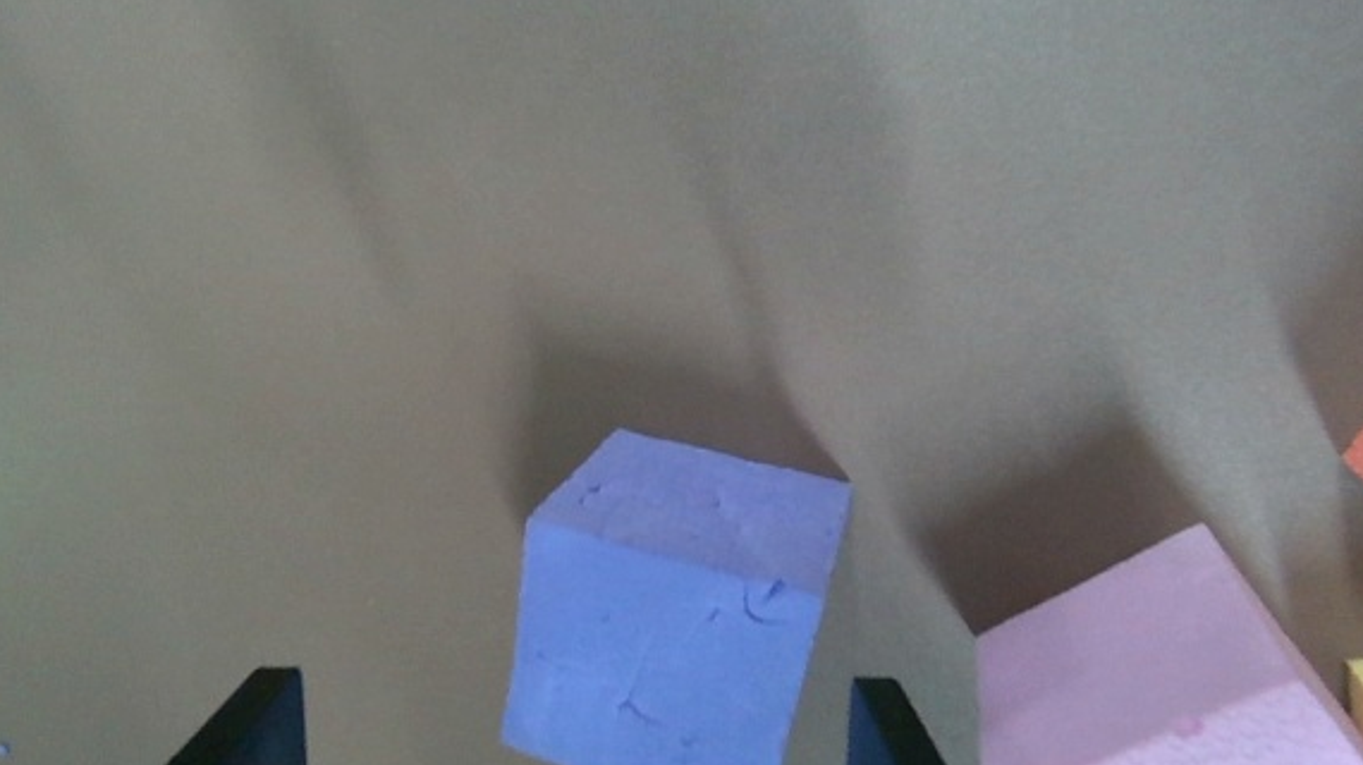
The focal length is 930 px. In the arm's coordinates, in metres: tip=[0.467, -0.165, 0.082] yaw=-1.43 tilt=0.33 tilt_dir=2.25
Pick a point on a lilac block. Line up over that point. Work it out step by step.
Lilac block: at (680, 560)
Spot straight below the gripper: (626, 639)
Offset right in the image ≈ 0.011 m
Offset up in the image ≈ 0.020 m
Image right, in the arm's axes = (cos(yaw), sin(yaw)) = (cos(-1.43), sin(-1.43)) = (0.140, -0.990)
Image up, in the arm's axes = (-sin(yaw), cos(yaw)) = (0.990, 0.140)
Move = offset right × image right + offset up × image up = 0.011 × (0.140, -0.990) + 0.020 × (0.990, 0.140) = (0.021, -0.008) m
Target = tip + move = (0.467, -0.165) + (0.021, -0.008) = (0.488, -0.173) m
Distance to move = √(0.021² + (-0.008)²) = 0.022 m
Lined up before the move (within 0.02 m)? 0.022 ≥ 0.02, so no
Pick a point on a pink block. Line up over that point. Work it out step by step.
Pink block: at (1151, 708)
Spot straight below the gripper: (626, 639)
Offset right in the image ≈ 0.099 m
Offset up in the image ≈ -0.001 m
Image right, in the arm's axes = (cos(yaw), sin(yaw)) = (cos(-1.43), sin(-1.43)) = (0.140, -0.990)
Image up, in the arm's axes = (-sin(yaw), cos(yaw)) = (0.990, 0.140)
Move = offset right × image right + offset up × image up = 0.099 × (0.140, -0.990) + (-0.001) × (0.990, 0.140) = (0.013, -0.098) m
Target = tip + move = (0.467, -0.165) + (0.013, -0.098) = (0.480, -0.263) m
Distance to move = √(0.013² + (-0.098)²) = 0.099 m
Lined up before the move (within 0.02 m)? 0.099 ≥ 0.02, so no
